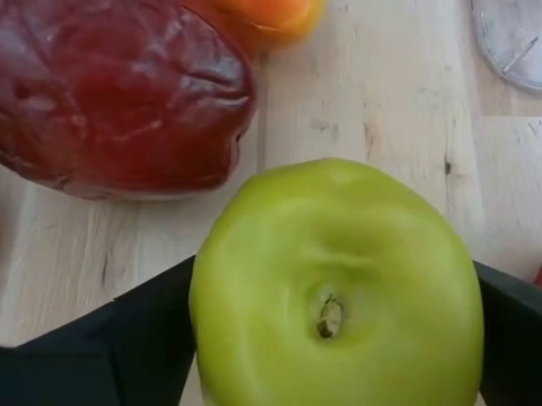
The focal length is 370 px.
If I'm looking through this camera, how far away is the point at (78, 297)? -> 13.3 cm
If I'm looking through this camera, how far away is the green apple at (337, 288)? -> 7.4 cm
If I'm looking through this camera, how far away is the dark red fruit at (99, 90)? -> 8.5 cm
